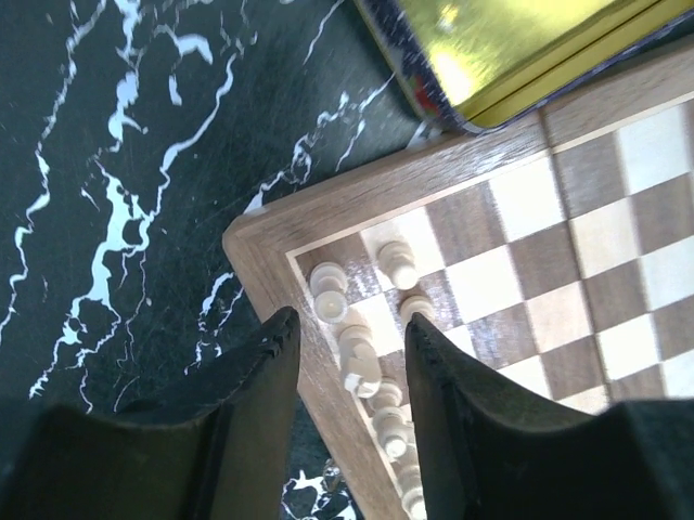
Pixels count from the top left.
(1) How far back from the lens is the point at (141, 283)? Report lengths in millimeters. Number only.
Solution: 231
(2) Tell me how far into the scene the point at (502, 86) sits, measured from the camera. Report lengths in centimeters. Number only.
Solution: 20.0
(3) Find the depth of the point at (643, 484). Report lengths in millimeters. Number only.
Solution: 32
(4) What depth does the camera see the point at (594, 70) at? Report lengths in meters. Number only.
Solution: 0.159
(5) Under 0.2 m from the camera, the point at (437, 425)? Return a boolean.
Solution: True
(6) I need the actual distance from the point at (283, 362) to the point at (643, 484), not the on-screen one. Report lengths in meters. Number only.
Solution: 0.096
